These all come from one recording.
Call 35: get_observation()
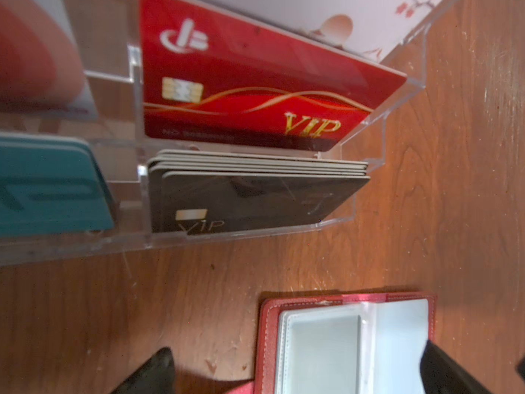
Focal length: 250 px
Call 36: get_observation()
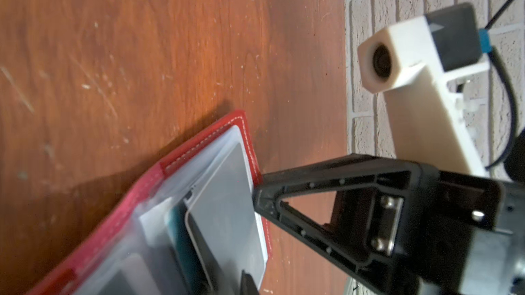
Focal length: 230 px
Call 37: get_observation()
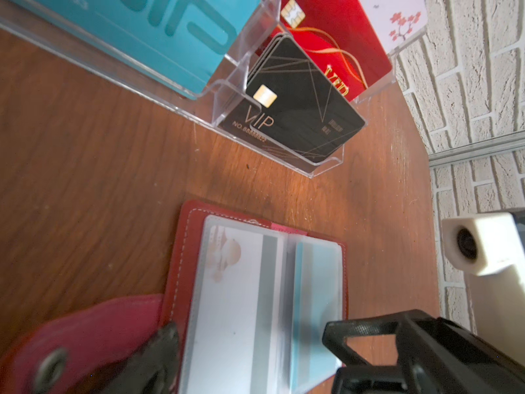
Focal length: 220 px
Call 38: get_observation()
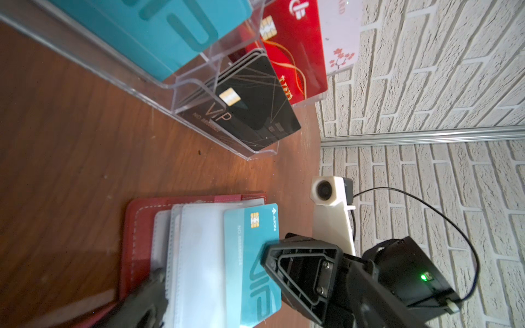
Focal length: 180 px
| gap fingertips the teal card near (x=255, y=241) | 53 mm. |
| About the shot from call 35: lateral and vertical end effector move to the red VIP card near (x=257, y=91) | Left: 12 mm, then up: 85 mm. |
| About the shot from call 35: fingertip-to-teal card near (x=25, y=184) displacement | Left: 72 mm, then up: 65 mm, then forward: 3 mm. |
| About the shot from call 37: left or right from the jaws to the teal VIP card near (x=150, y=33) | Left. |
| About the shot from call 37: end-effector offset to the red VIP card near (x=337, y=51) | Right: 32 mm, then up: 106 mm, then forward: 98 mm. |
